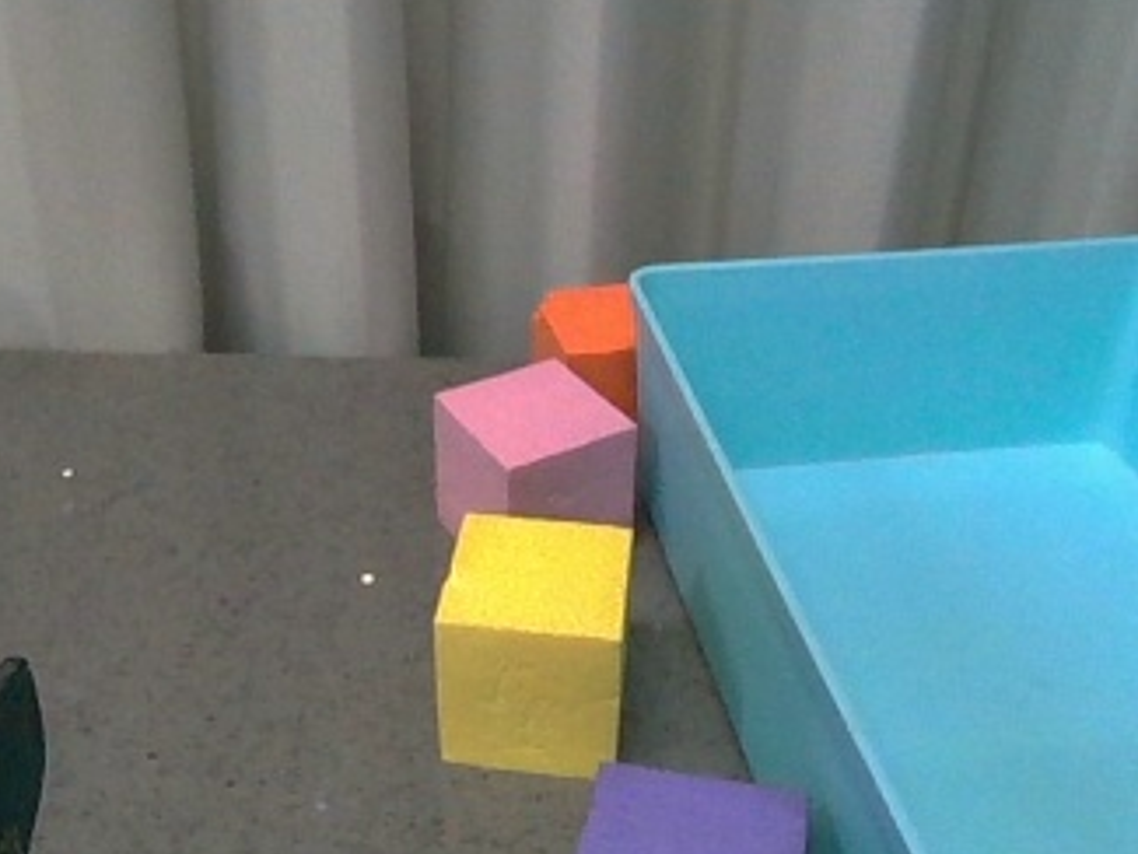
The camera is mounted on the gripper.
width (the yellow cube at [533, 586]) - 6 centimeters.
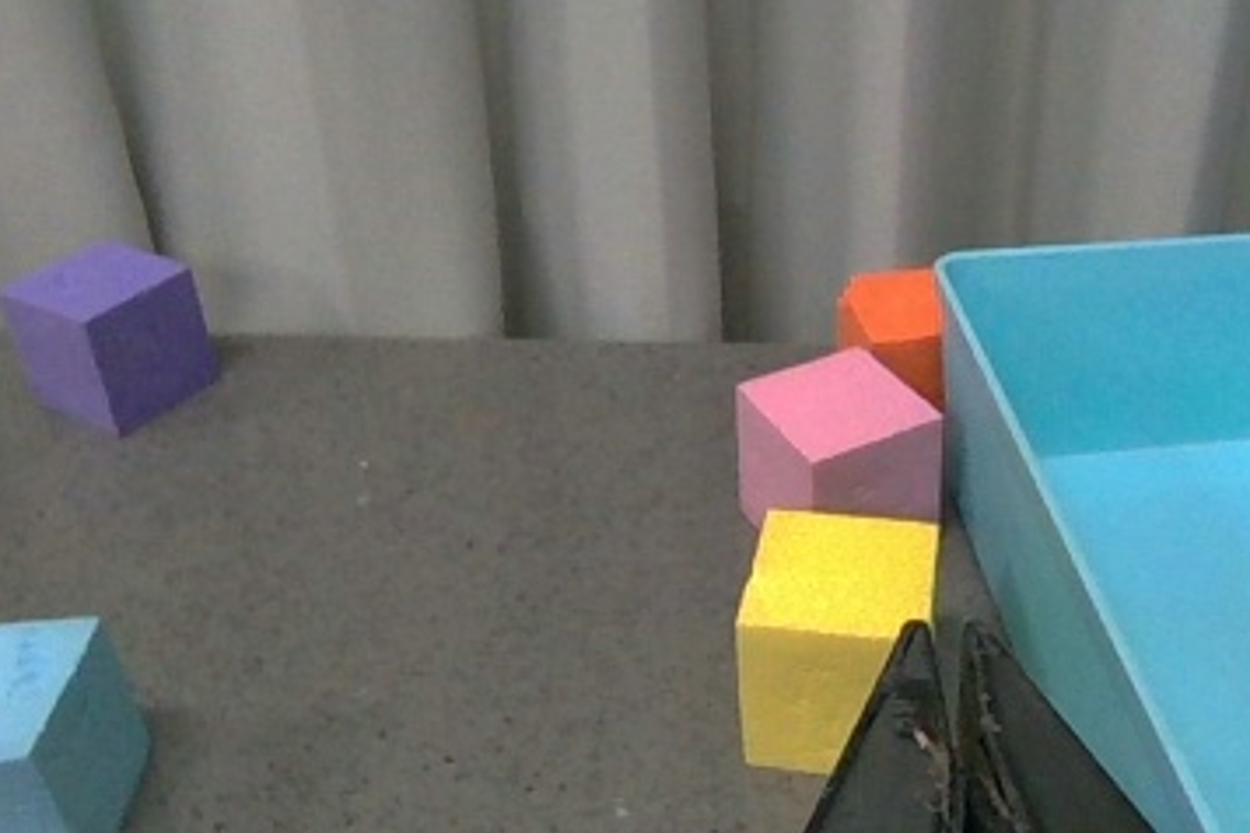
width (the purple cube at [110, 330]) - 9 centimeters.
